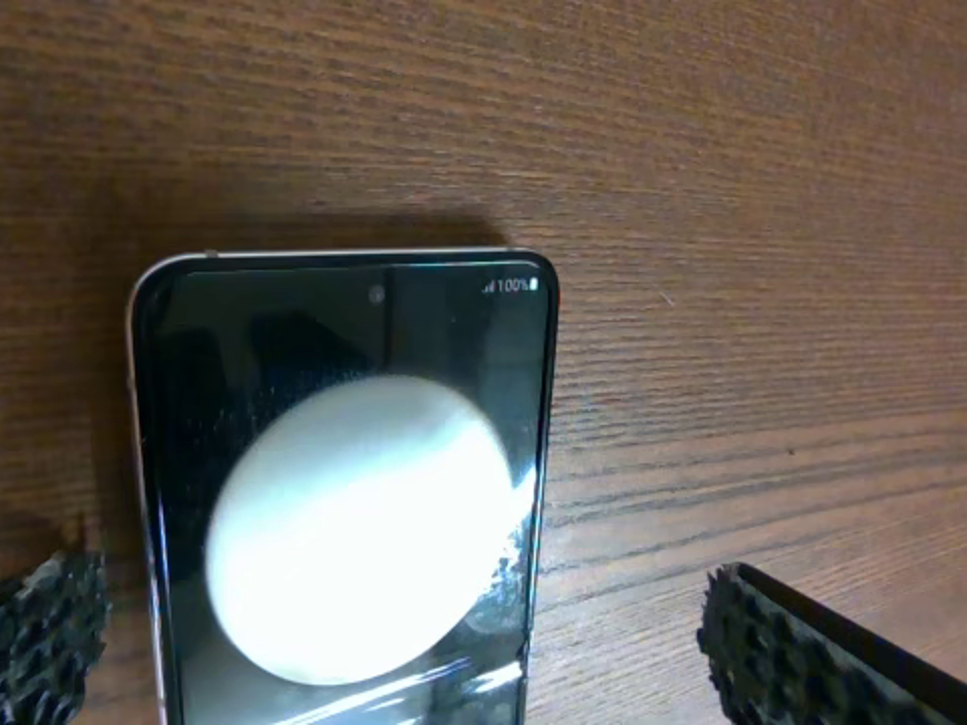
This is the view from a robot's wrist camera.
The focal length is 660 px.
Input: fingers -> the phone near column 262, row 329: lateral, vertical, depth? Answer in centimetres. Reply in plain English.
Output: Seen from the gripper's frame, the fingertips reach the phone near column 262, row 329 by moving 2.0 cm to the left, 3.6 cm up and 1.4 cm forward.
